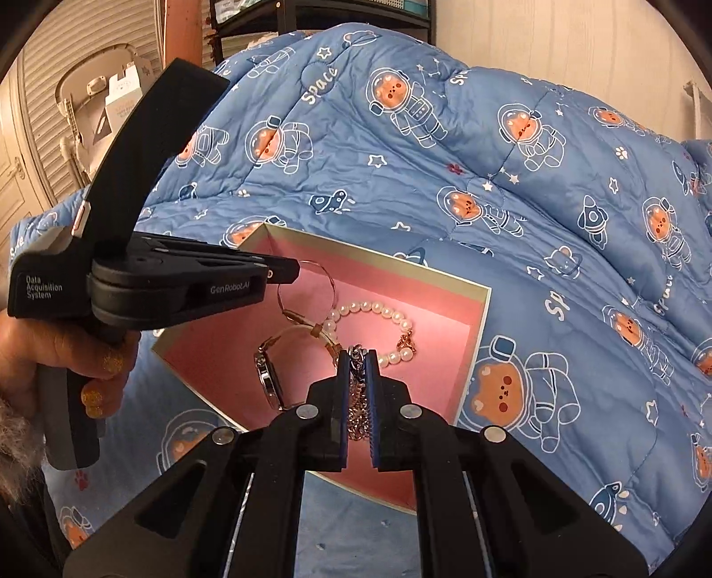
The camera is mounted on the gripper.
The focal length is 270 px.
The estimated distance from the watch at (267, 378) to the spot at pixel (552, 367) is 208 millimeters.
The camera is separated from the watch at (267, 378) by 157 millimeters.
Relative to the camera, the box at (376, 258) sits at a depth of 203 millimeters.
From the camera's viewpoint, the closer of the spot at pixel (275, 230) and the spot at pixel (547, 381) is the spot at pixel (547, 381).
